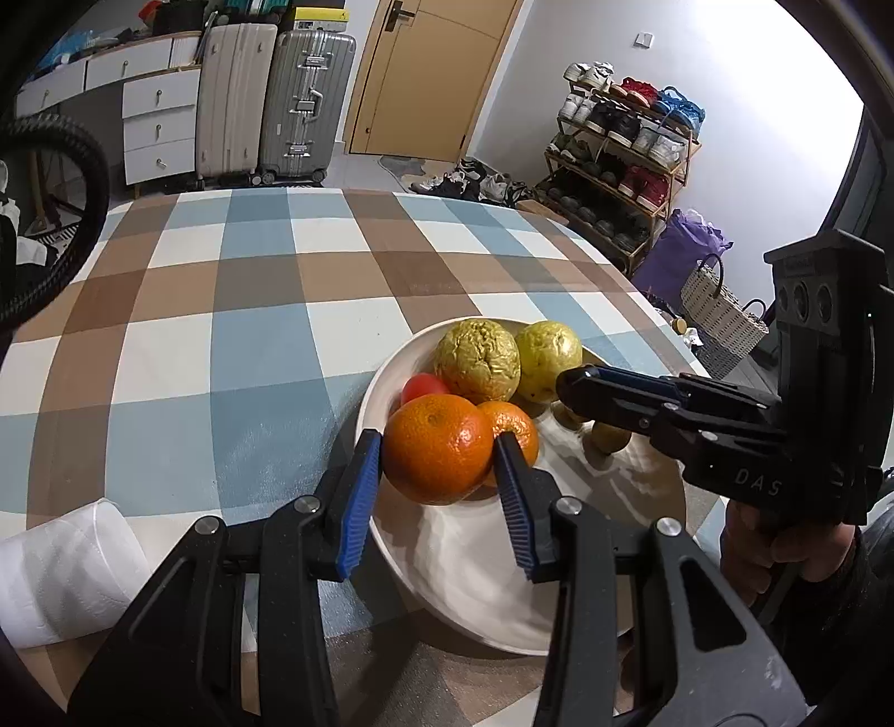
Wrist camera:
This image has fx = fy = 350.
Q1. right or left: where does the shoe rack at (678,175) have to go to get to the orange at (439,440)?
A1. left

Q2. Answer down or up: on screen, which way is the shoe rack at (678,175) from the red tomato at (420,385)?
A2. up

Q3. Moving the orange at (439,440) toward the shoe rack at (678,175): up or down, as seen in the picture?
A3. up

